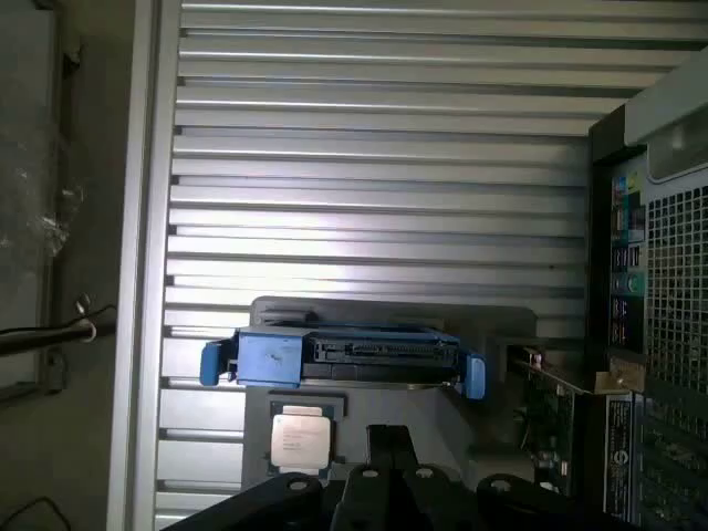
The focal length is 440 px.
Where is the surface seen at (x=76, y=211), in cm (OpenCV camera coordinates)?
(-70.9, -15.1, 110.7)

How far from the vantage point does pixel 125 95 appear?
1207 millimetres

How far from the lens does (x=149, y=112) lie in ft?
1.141

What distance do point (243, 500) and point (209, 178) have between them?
0.292 metres

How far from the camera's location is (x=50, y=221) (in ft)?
3.511

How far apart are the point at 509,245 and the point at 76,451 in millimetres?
1308

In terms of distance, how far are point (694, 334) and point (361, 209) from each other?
0.728 ft

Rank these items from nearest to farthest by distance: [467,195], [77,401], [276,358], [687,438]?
1. [276,358]
2. [687,438]
3. [467,195]
4. [77,401]

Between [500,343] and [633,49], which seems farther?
[633,49]

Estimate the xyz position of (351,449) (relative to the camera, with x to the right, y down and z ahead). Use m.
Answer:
(-0.001, 0.132, 0.319)

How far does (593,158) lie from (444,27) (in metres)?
0.154

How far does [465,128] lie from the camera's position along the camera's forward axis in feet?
1.104

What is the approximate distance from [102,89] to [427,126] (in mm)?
1231

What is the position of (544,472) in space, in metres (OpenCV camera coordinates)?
(0.115, 0.122, 0.259)

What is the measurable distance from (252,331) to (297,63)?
25.1cm

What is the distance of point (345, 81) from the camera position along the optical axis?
0.342 metres

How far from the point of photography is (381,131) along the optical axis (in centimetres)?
33.9

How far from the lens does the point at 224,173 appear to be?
0.342 metres

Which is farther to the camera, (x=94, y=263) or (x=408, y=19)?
(x=94, y=263)

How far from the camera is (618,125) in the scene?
0.287 m

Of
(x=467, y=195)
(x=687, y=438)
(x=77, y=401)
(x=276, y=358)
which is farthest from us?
(x=77, y=401)

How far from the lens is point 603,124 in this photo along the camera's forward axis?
305 millimetres

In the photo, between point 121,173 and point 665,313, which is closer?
point 665,313
